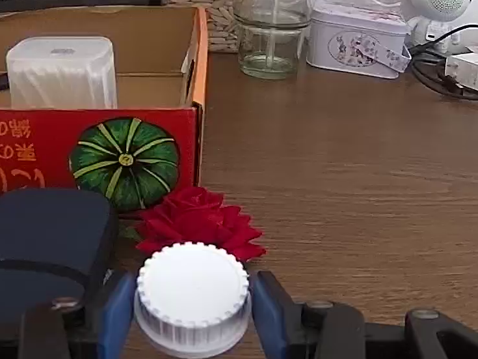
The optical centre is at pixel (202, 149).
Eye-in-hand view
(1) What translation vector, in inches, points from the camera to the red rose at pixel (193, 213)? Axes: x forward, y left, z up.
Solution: 8.8, 0.0, -0.8
